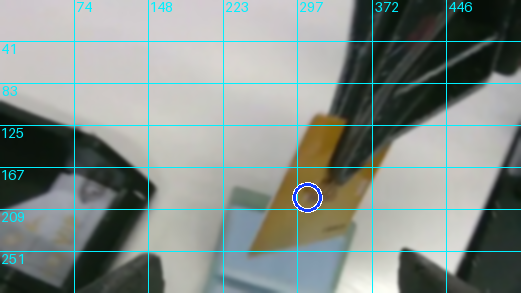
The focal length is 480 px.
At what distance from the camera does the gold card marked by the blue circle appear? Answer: 7.0 inches
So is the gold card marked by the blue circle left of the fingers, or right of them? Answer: right
